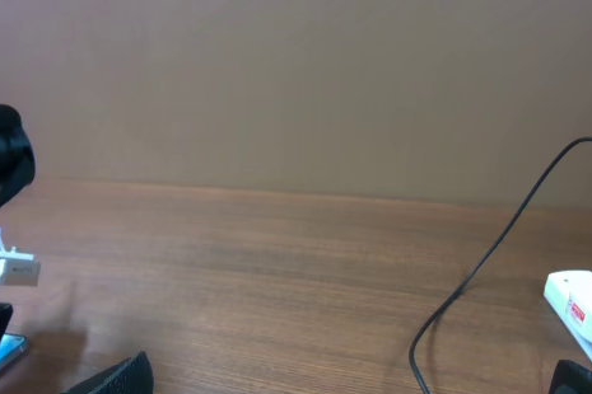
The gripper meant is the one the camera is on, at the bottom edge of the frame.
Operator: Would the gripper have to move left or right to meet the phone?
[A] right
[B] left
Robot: [B] left
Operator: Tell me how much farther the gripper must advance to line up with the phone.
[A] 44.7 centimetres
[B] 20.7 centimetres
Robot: [B] 20.7 centimetres
